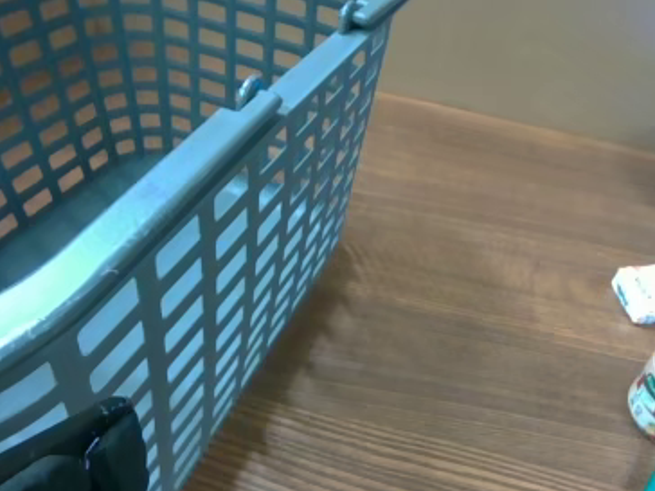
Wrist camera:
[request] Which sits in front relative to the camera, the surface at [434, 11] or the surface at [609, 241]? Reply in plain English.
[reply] Going with the surface at [609, 241].
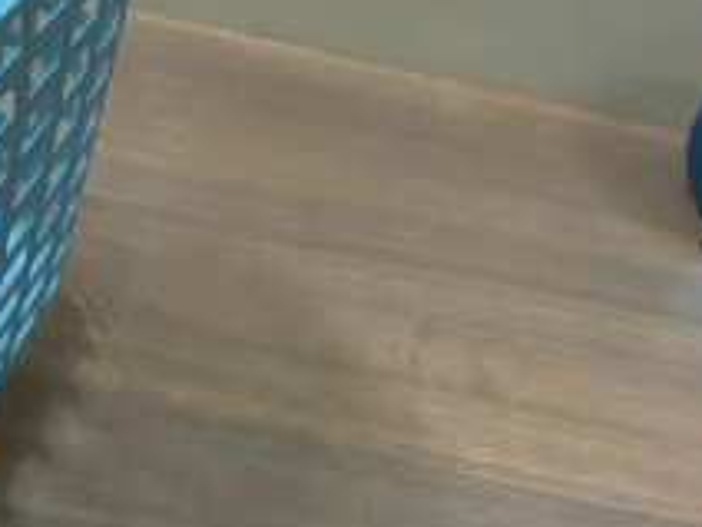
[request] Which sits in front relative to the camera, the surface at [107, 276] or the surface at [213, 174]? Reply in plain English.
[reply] Going with the surface at [107, 276].
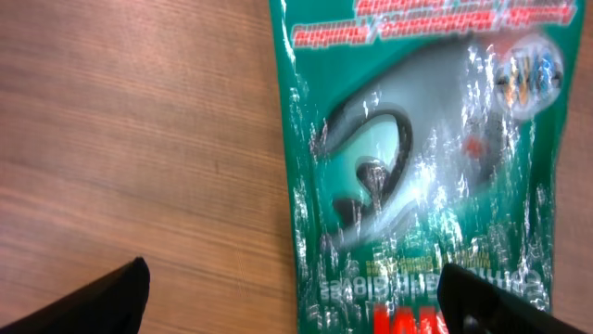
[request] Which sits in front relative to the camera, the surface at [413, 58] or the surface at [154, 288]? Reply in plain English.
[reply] Going with the surface at [413, 58].
